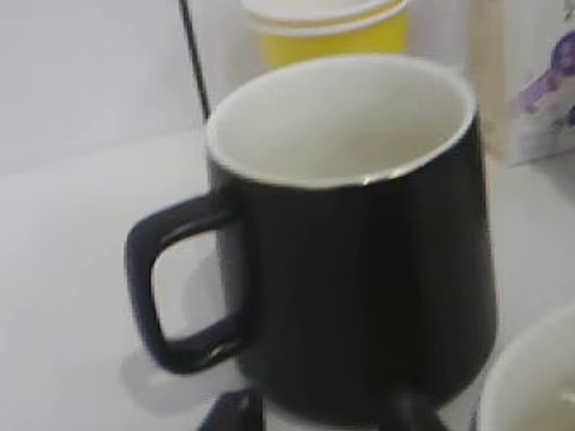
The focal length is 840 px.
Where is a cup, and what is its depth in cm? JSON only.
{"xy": [344, 205], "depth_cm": 21.8}
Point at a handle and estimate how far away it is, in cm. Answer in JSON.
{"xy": [210, 212], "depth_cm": 23.7}
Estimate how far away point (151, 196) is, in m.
0.39
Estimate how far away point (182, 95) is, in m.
0.44
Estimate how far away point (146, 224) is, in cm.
23.5
